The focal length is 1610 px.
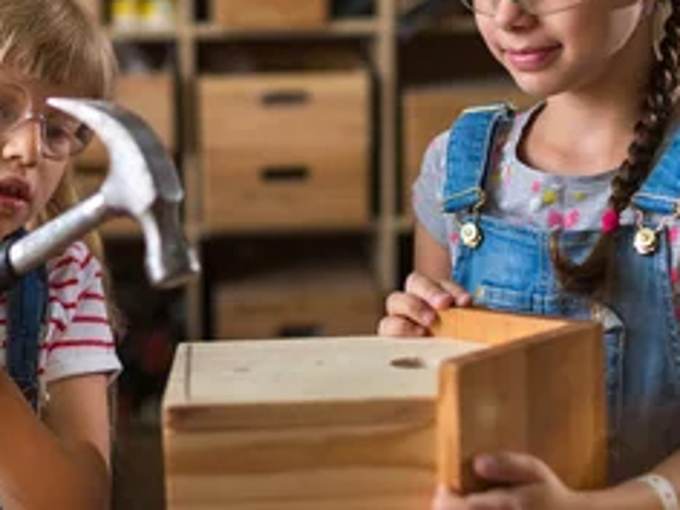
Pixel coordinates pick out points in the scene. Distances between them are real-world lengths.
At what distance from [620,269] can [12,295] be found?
0.68 metres

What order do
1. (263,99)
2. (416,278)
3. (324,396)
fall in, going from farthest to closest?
(263,99) → (416,278) → (324,396)

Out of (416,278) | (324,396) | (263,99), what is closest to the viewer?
(324,396)

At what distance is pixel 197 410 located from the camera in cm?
119

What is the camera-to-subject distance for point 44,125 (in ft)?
5.36

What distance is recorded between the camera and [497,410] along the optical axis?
1236mm

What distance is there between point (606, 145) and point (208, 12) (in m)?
2.86

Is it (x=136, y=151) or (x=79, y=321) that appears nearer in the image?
(x=136, y=151)

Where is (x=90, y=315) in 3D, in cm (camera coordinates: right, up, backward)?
(-29, -7, -186)

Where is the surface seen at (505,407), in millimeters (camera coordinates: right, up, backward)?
(127, -117, -1246)

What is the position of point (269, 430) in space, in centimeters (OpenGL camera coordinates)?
(-5, -13, -120)

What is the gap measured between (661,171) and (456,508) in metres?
0.64

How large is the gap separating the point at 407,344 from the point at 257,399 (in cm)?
23

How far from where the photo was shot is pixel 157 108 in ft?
14.2

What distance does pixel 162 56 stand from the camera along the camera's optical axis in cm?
471

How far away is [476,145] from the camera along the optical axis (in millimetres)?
1910

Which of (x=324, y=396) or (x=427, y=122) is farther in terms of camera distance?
(x=427, y=122)

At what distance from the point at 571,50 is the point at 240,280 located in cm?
306

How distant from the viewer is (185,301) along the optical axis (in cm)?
463

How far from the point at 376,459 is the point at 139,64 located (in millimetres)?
3425

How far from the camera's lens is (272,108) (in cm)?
436

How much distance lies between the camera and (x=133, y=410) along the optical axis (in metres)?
4.64

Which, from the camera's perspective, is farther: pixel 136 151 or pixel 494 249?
pixel 494 249
